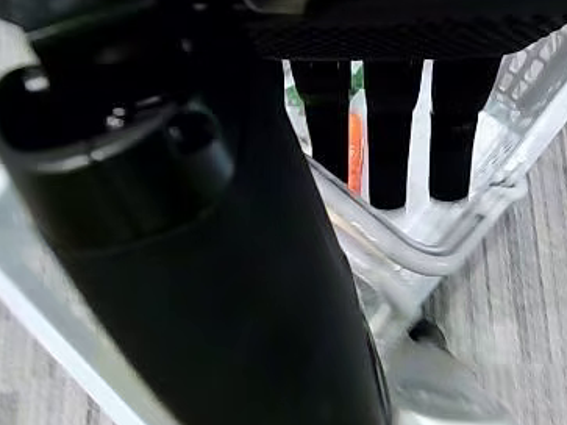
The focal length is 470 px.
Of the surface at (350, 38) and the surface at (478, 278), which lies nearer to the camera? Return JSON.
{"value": "surface at (350, 38)"}
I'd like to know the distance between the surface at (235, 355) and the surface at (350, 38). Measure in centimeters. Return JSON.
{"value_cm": 4.7}
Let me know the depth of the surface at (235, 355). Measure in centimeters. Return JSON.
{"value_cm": 6.8}
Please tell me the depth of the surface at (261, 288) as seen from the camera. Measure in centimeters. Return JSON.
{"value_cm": 6.3}
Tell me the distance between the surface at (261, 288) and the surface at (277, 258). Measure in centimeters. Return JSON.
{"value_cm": 0.4}
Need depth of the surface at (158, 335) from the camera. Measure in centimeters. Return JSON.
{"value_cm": 6.5}
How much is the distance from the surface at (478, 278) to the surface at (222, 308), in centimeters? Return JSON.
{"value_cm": 60.2}
